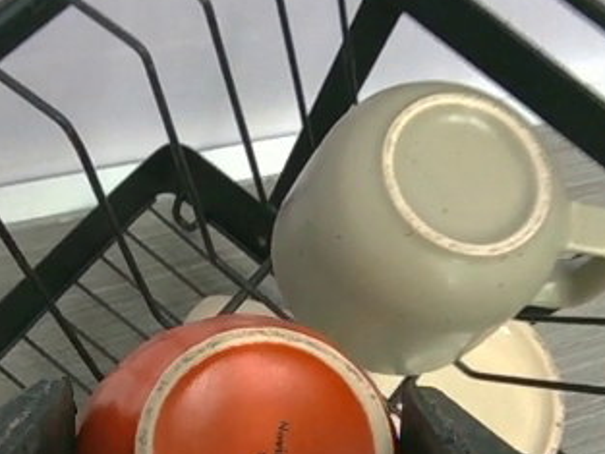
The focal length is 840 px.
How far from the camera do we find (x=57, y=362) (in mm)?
378

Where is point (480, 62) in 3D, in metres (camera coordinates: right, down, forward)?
(0.046, -0.043, 0.227)

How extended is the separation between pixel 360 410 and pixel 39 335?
29.2 cm

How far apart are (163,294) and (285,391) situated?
29.4 centimetres

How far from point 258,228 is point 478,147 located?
0.220 meters

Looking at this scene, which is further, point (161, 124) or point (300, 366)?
point (161, 124)

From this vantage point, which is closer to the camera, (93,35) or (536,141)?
(536,141)

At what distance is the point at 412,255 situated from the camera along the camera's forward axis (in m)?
0.182

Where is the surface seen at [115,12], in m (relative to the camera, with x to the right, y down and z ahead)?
(-0.080, -0.090, 0.356)

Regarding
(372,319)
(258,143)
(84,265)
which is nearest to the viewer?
(372,319)

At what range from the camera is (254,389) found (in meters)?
0.124

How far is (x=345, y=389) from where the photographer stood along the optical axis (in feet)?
0.417

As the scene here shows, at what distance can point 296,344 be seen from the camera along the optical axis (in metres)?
0.129

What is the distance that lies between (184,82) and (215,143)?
0.058 meters

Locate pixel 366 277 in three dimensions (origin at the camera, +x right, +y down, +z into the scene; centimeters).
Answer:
(1.4, 1.1, 18.7)

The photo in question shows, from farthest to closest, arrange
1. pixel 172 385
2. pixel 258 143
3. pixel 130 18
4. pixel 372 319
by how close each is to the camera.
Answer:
1. pixel 258 143
2. pixel 130 18
3. pixel 372 319
4. pixel 172 385

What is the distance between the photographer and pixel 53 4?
185mm

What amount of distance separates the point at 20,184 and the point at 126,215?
0.073 meters

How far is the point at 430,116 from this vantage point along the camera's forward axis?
0.194 metres

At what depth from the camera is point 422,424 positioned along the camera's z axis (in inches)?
4.69

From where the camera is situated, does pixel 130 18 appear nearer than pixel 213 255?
Yes

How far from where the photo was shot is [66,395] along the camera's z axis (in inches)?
5.19

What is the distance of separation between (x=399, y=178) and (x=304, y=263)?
3.3 cm
